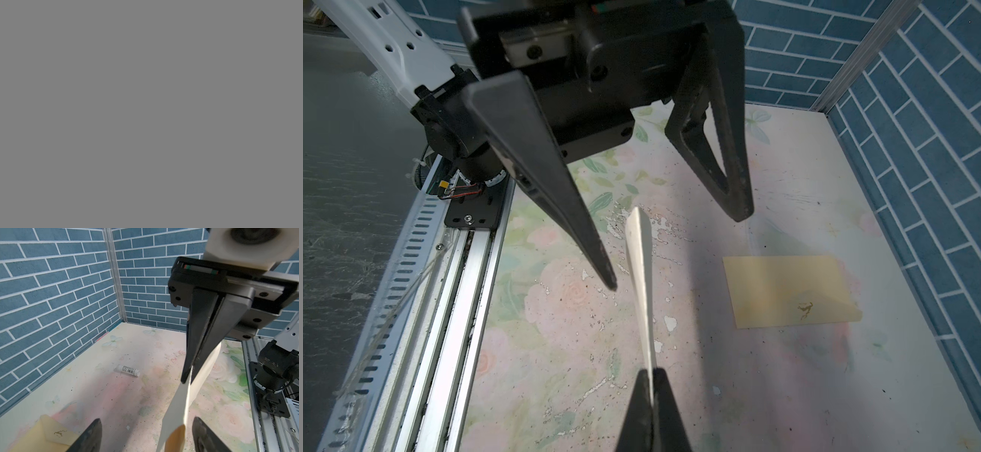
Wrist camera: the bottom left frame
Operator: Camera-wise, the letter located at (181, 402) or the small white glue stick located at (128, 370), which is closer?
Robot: The letter.
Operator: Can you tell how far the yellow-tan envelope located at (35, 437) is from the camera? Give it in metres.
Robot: 0.326 metres.
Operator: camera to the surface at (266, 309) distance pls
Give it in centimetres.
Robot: 11.8 centimetres.
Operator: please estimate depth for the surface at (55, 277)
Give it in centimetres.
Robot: 50.8 centimetres.
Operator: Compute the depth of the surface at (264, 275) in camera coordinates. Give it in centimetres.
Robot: 10.7 centimetres.
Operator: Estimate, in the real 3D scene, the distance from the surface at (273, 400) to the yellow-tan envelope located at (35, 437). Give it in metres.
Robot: 0.696 metres.
